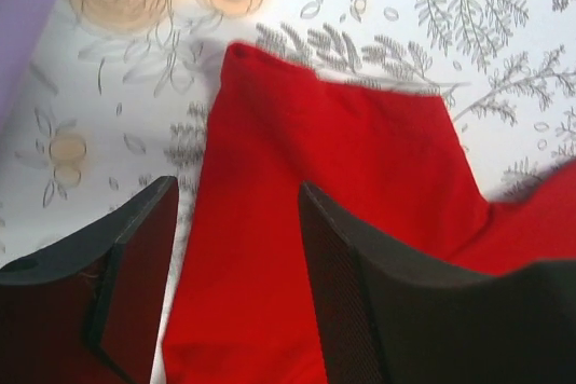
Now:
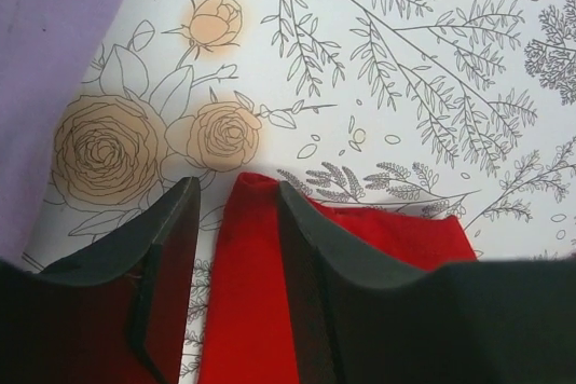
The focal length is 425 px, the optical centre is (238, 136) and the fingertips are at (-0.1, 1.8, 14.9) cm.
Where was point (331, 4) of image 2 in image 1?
out of view
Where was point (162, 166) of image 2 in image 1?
[172, 1]
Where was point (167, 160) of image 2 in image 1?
out of view
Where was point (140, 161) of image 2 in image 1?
out of view
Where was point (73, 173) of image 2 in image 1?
out of view
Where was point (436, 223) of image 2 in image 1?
[427, 104]
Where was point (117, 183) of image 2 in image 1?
[128, 11]
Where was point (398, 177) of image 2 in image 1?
[394, 54]
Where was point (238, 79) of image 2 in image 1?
out of view
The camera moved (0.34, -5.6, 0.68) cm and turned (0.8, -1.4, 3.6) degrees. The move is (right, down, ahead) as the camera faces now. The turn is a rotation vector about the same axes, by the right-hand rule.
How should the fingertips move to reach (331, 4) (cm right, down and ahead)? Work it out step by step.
In image 1: out of view, so can't triangulate
Depth by eye ~ 15.4 cm
Right of the camera = (x - centre x) * depth / focal length = (331 - 238) * 15.4 / 425 = 3.4 cm
Down from the camera = (y - centre y) * depth / focal length = (4 - 136) * 15.4 / 425 = -4.8 cm
Offset = (right, down, depth) - fingertips = (3.4, -4.8, 15.4) - (-0.1, 1.8, 14.9) = (3.5, -6.6, 0.5) cm
Between the fingers? no
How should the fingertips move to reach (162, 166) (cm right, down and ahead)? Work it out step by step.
In image 1: (172, 1)
Lens distortion: small
Without the rotation = (172, 1) rotated by (-0.8, 1.4, -3.6) degrees = (175, 12)
Shift in y = 12 - 166 = -154 px
Pixels from centre = 12 - 136 = -124 px
Depth = (focal length * move down - pixels from centre * move ahead) / shift = (425 * (-5.6) - (-124) * 0.68) / (-154) = (-2380 - (-84.32)) / (-154) = -2295.68 / (-154) = 14.9 cm
Right of the camera = (x - centre x) * depth / focal length = (162 - 238) * 14.9 / 425 = -2.7 cm
Down from the camera = (y - centre y) * depth / focal length = (166 - 136) * 14.9 / 425 = 1.1 cm
Offset = (right, down, depth) - fingertips = (-2.7, 1.1, 14.9) - (-0.1, 1.8, 14.9) = (-2.6, -0.7, 0.0) cm
Between the fingers? maybe
